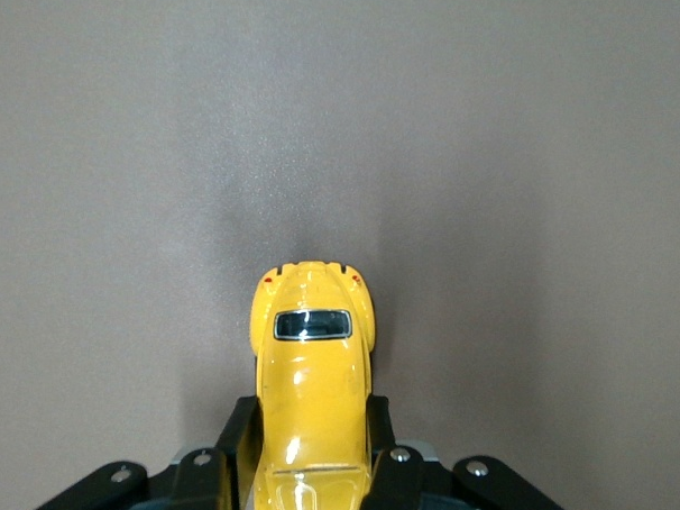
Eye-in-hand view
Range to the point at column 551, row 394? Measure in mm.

I'd estimate 182 mm.

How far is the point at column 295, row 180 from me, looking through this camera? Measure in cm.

I'd say 17.9 cm.

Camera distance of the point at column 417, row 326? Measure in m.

0.181 m or so.

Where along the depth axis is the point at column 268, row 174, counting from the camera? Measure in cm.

It's roughly 17.9 cm from the lens.

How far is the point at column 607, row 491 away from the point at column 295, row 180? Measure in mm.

About 187 mm apart.

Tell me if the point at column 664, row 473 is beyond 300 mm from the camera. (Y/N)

N.

